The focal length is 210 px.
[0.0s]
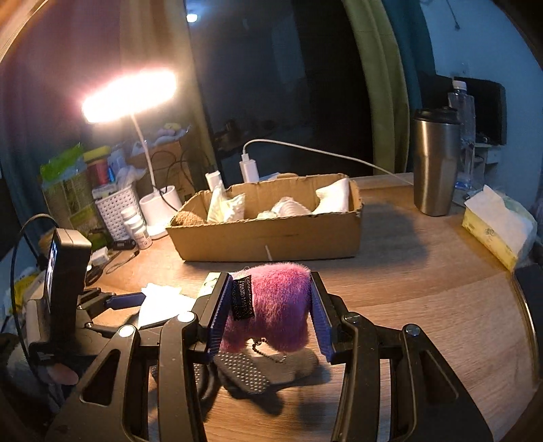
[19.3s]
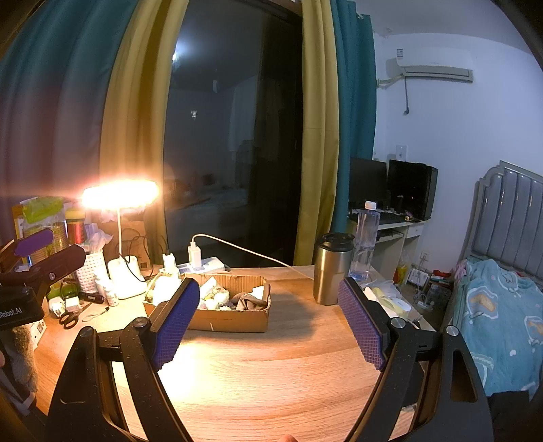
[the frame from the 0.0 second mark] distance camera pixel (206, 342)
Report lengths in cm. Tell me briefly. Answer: Roughly 6.9 cm from the viewpoint.
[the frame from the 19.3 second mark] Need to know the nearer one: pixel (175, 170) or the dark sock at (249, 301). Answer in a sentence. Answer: That would be the dark sock at (249, 301).
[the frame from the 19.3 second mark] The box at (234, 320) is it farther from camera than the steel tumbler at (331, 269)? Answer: no
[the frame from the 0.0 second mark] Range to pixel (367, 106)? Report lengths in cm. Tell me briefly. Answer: 73.6 cm, roughly.
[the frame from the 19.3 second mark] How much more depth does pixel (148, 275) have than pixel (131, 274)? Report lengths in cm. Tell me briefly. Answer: by 8.1 cm
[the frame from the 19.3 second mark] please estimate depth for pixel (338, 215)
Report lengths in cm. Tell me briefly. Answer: Maybe 110.4 cm.
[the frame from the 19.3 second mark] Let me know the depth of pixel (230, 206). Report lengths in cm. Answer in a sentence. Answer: It's 100.1 cm away.
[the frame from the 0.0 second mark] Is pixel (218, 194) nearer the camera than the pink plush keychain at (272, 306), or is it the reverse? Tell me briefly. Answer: Closer: the pink plush keychain at (272, 306)
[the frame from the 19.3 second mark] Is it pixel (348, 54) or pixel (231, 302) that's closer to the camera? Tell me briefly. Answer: Pixel (231, 302), by the look of it.
